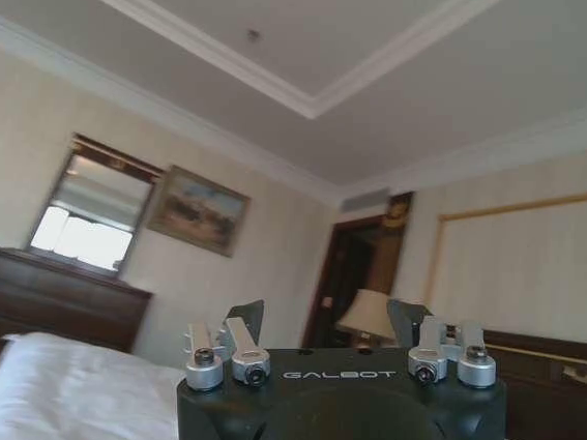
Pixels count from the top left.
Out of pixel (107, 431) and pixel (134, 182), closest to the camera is pixel (107, 431).
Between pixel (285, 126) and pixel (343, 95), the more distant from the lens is pixel (285, 126).
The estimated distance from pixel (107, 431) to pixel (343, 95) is 2.6 metres.
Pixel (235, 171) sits 3.9 metres from the camera.
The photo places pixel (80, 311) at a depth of 2.8 metres.
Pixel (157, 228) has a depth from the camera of 3.5 metres.
